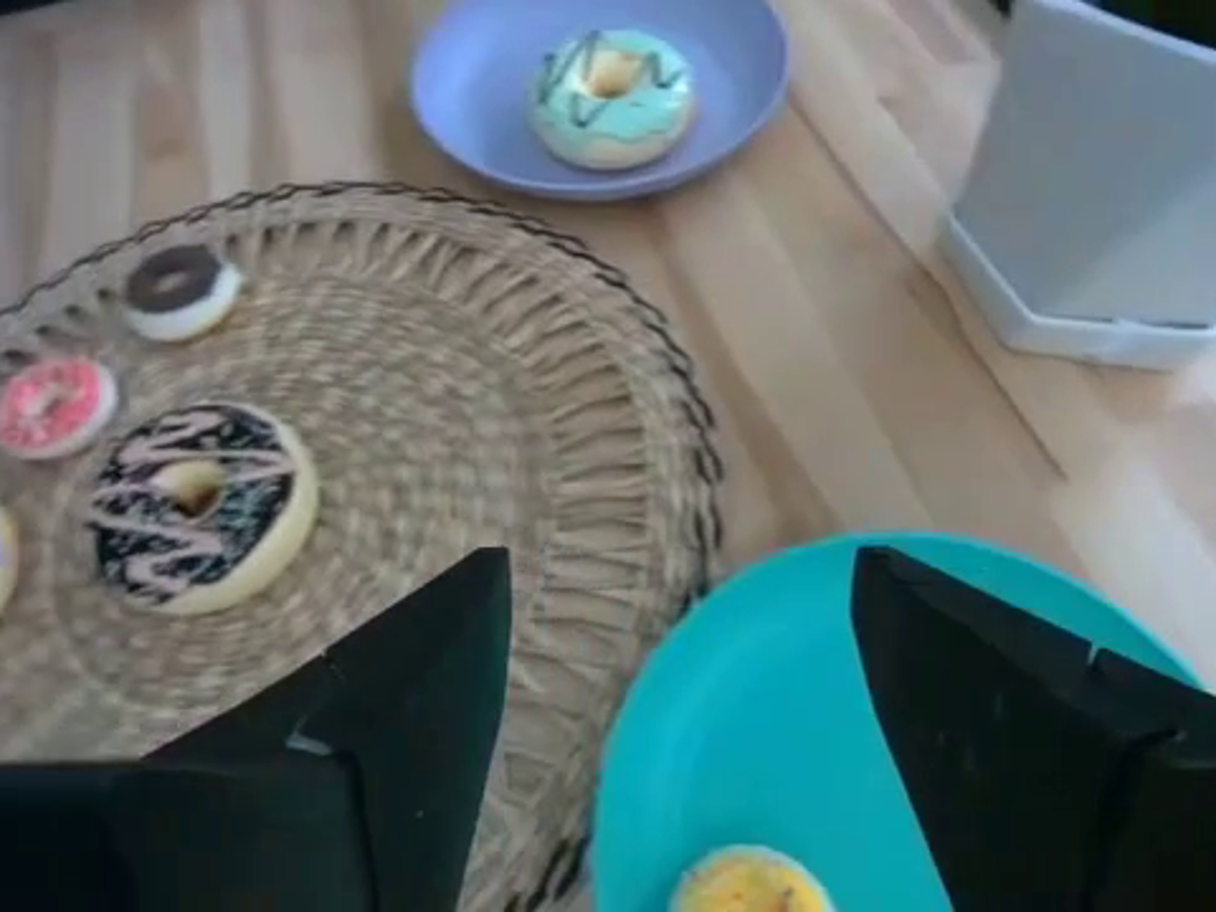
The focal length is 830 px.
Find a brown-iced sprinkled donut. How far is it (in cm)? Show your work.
Pixel: (183, 282)
Endpoints: (125, 293), (236, 293)
Span in the image = 236 - 125 = 111 px
Actual span ≈ 4.9 cm
Depth = focal length · actual span / span in the image = 830 · 4.9 / 111 = 36.6 cm
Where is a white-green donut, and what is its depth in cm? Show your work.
Pixel: (611, 100)
Endpoints: (533, 100), (692, 100)
Span in the image = 692 - 533 = 159 px
Actual span ≈ 7.8 cm
Depth = focal length · actual span / span in the image = 830 · 7.8 / 159 = 40.7 cm
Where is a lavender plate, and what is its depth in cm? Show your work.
Pixel: (477, 64)
Endpoints: (414, 100), (781, 100)
Span in the image = 781 - 414 = 367 px
Actual span ≈ 18.6 cm
Depth = focal length · actual span / span in the image = 830 · 18.6 / 367 = 42.1 cm
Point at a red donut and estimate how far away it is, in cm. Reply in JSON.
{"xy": [59, 396], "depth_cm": 34.1}
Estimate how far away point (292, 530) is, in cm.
29.8
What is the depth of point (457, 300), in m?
0.377
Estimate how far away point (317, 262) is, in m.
0.395
